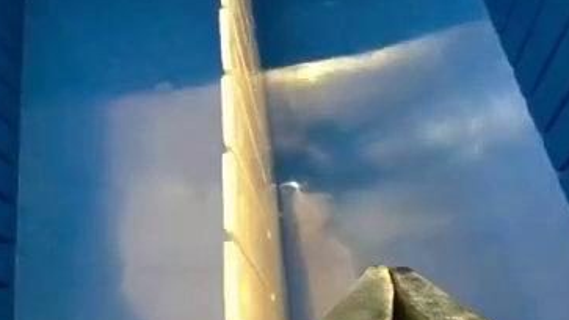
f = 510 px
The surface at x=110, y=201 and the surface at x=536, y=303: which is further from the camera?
surface at x=110, y=201
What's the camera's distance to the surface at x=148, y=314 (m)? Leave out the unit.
0.252
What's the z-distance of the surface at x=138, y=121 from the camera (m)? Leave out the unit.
0.302
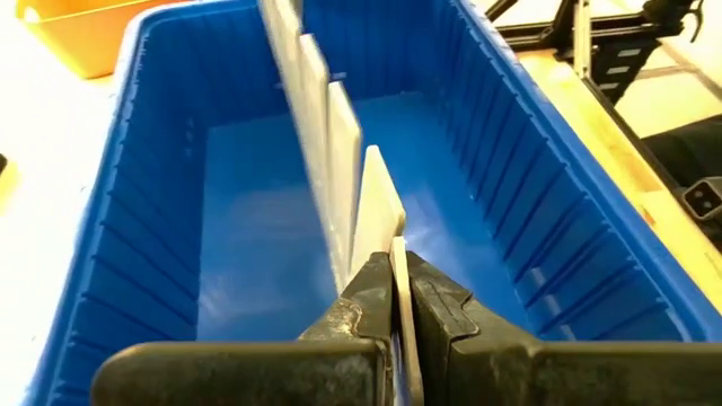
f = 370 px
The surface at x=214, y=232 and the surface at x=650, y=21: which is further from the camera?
surface at x=650, y=21
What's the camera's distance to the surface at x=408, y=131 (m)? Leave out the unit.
0.574
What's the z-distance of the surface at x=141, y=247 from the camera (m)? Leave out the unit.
0.346
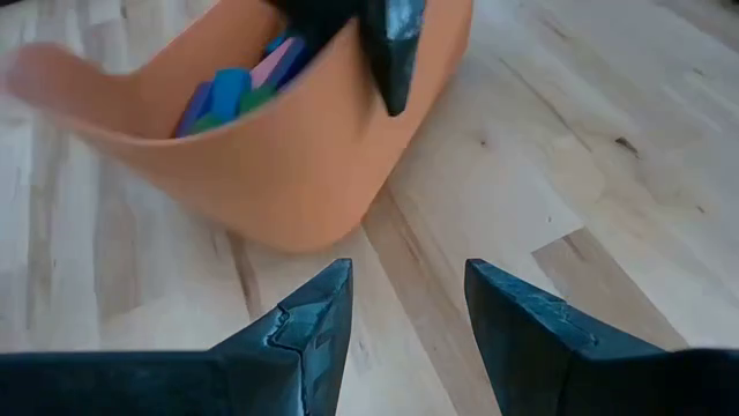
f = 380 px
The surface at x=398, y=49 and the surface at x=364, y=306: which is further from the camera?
surface at x=364, y=306
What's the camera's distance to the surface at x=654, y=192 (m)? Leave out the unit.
0.251
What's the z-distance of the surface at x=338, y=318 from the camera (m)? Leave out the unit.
0.083
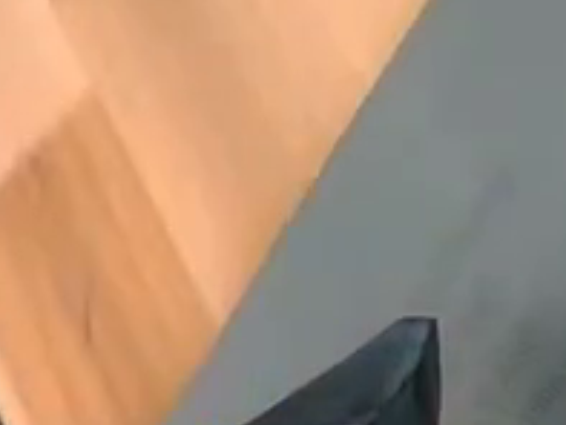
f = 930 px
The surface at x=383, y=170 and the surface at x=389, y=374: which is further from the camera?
surface at x=383, y=170
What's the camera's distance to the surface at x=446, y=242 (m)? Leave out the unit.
0.124
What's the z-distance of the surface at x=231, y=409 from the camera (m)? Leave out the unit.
0.145
